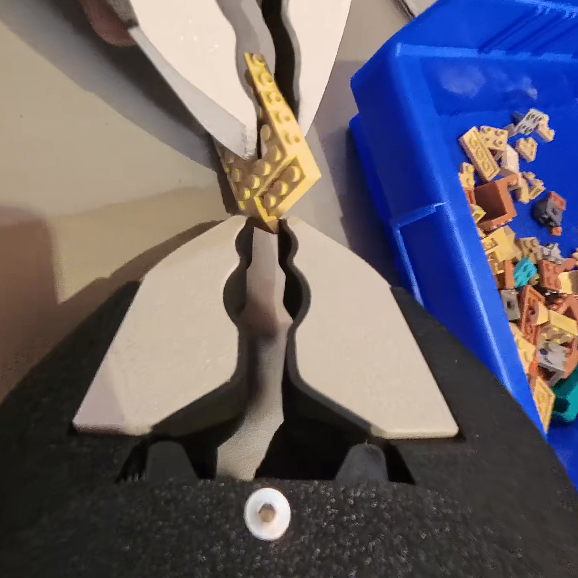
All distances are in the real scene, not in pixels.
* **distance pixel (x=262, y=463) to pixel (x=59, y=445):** 98mm
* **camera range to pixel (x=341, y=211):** 181mm
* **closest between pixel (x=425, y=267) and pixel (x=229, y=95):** pixel (x=229, y=95)
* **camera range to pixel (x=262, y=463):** 148mm
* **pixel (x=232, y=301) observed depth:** 99mm
